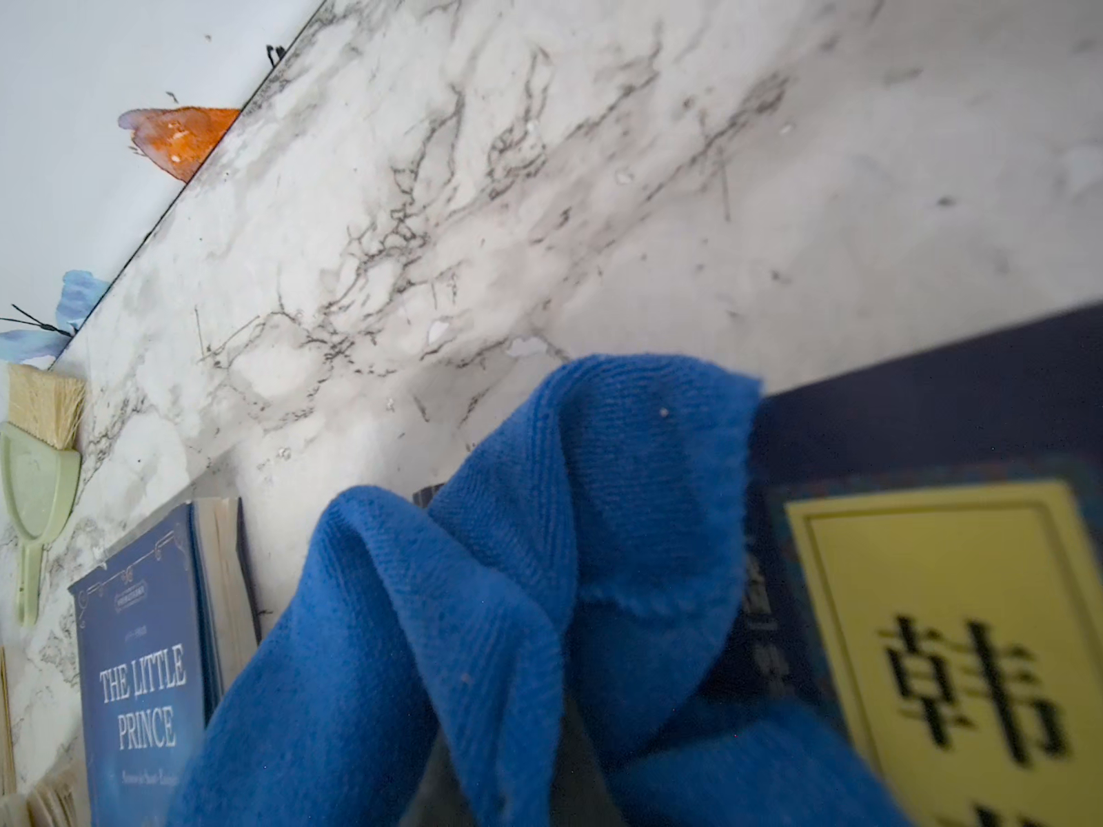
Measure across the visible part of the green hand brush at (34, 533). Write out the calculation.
Physical size: about 15.7 cm
Opposite edges: (29, 625), (43, 371)
Size in pixels = sqrt((43 - 29)^2 + (625 - 371)^2) = 254 px
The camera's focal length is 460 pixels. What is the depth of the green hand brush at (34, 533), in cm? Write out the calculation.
Depth = focal length * physical size / size in pixels = 460 * 15.7 / 254 = 28.4 cm
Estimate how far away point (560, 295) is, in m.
0.114
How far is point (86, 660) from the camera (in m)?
0.232
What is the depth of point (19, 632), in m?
0.320
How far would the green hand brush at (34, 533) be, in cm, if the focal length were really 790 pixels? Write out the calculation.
Depth = focal length * physical size / size in pixels = 790 * 15.7 / 254 = 48.8 cm
